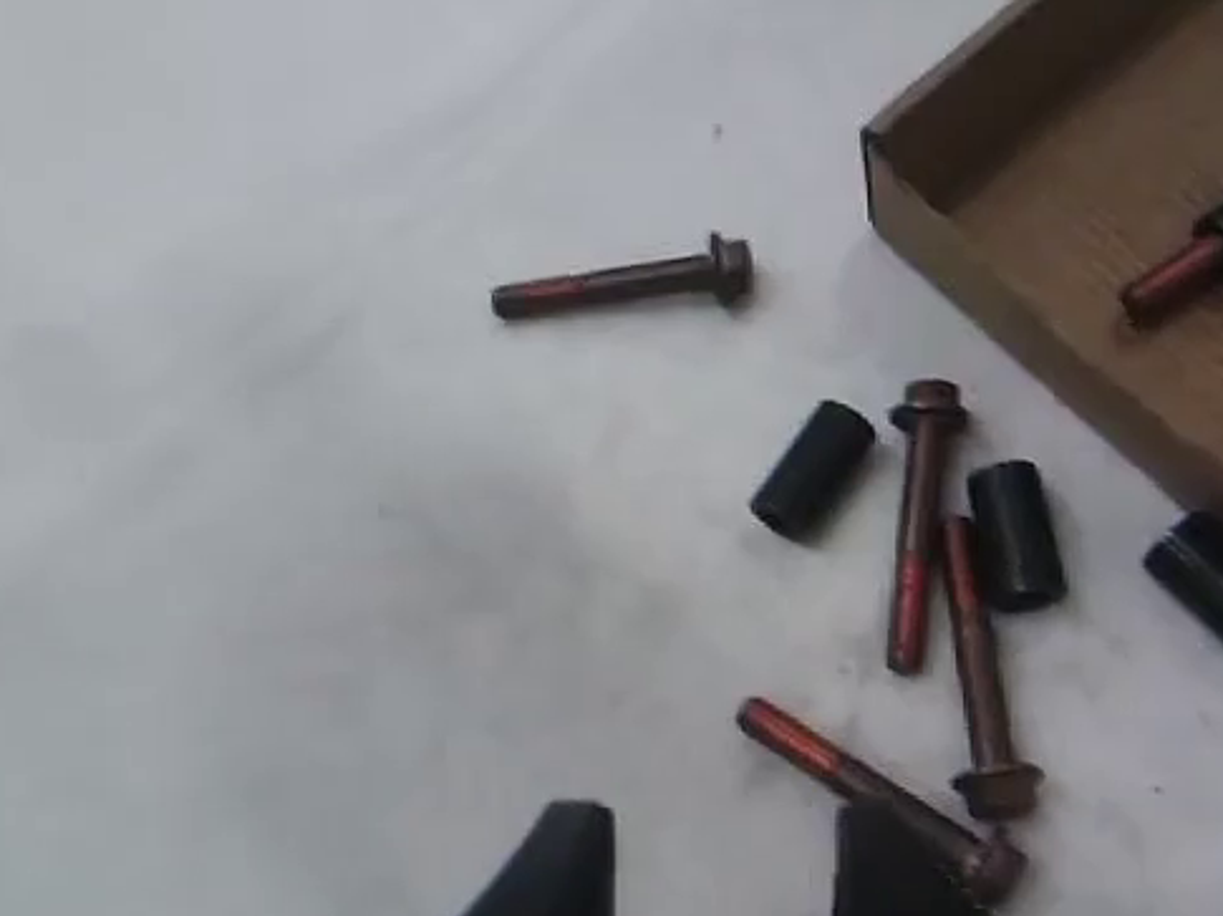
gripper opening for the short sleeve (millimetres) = 19
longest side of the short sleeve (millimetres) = 36
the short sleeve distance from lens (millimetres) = 306
